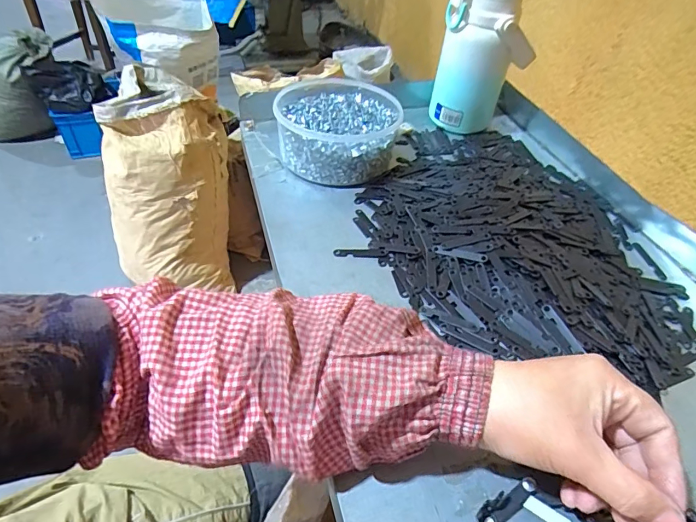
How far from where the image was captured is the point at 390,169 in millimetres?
545

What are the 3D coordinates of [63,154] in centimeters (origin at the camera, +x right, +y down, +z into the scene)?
(-124.5, -46.5, 191.8)

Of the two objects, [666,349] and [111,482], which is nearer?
[666,349]

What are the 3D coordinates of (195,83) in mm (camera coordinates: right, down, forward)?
(-495, -575, 1422)

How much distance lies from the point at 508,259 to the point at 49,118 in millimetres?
2113

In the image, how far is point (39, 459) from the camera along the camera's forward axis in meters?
0.233

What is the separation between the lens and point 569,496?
252 mm

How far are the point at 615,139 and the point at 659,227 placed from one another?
1.069m

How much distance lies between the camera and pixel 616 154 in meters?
1.360

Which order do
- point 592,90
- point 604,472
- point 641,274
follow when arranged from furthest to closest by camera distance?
1. point 592,90
2. point 641,274
3. point 604,472

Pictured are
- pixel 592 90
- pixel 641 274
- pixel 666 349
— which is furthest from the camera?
pixel 592 90

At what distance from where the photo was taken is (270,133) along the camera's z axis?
59.9 centimetres

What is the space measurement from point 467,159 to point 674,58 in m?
1.012

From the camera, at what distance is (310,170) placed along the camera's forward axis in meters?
0.508

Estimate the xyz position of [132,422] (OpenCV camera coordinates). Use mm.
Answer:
(-134, 100, 273)

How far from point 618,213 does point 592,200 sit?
1.19 inches

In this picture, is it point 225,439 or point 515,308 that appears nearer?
point 225,439

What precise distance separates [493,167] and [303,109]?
0.247m

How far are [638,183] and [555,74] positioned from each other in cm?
55.1

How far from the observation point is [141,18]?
155.0 cm

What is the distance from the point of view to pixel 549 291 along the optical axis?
0.393 m

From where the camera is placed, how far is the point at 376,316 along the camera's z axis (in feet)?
0.907
